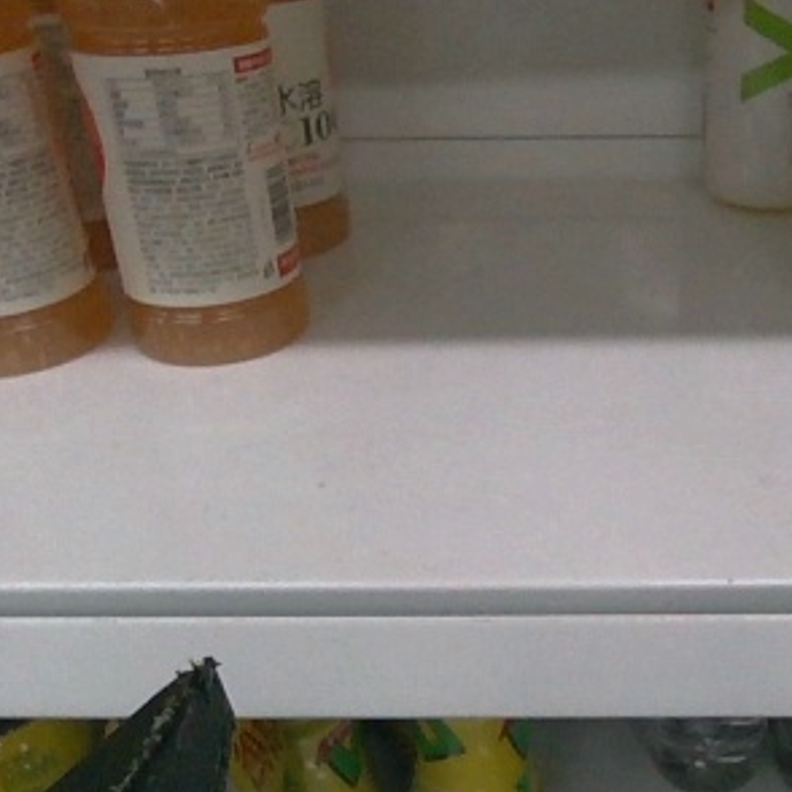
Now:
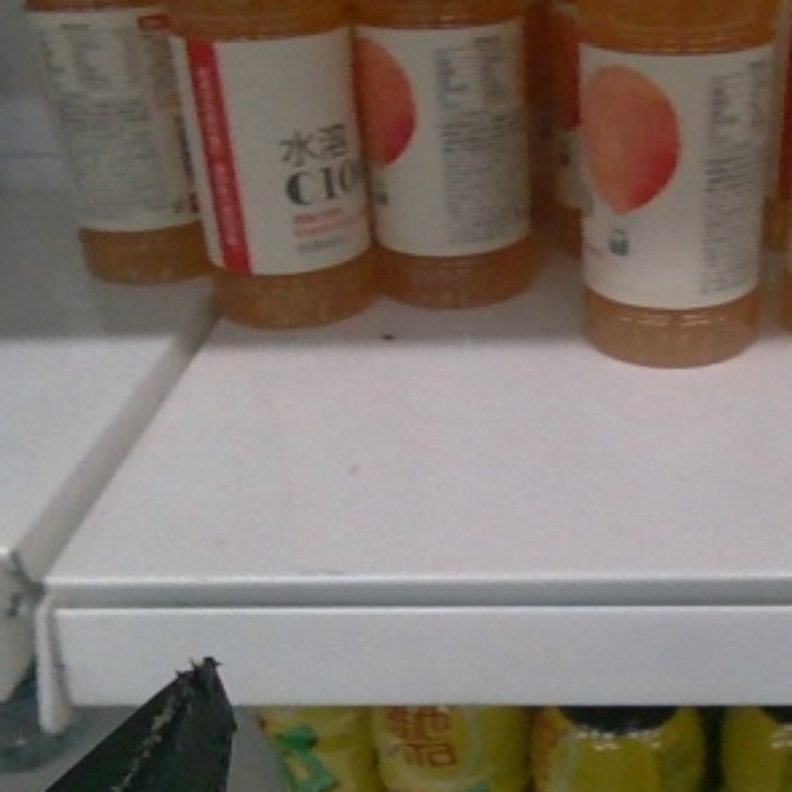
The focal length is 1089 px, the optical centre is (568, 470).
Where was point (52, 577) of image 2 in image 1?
out of view
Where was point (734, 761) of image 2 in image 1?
hidden
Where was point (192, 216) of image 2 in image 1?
out of view
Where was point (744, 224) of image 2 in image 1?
[20, 236]
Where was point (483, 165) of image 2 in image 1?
out of view
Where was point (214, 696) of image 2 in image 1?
on the gripper
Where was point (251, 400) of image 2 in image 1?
out of view
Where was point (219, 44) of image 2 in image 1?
out of view
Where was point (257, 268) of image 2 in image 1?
out of view
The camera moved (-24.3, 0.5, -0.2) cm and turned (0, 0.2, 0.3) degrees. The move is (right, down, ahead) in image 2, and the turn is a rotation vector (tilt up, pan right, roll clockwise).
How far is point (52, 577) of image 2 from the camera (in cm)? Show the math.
In image 1: out of view, so can't triangulate
Depth ≈ 28.4 cm
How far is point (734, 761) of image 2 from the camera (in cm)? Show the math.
In image 1: hidden, so can't triangulate
Depth ≈ 41.5 cm
